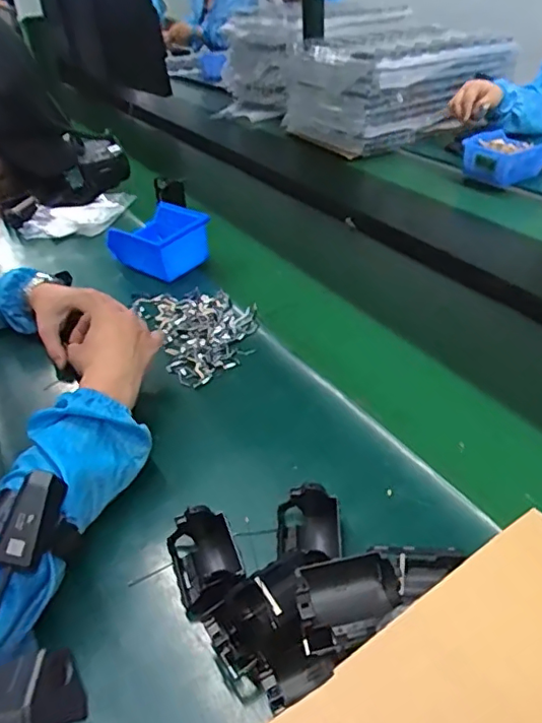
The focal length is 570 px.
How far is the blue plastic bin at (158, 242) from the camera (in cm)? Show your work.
Edges: (106, 242), (207, 242)
Real size: about 16.0 cm
Size in pixels = 207 - 106 = 101 px
Depth = focal length * real size / size in pixels = 570 * 16.0 / 101 = 90.3 cm
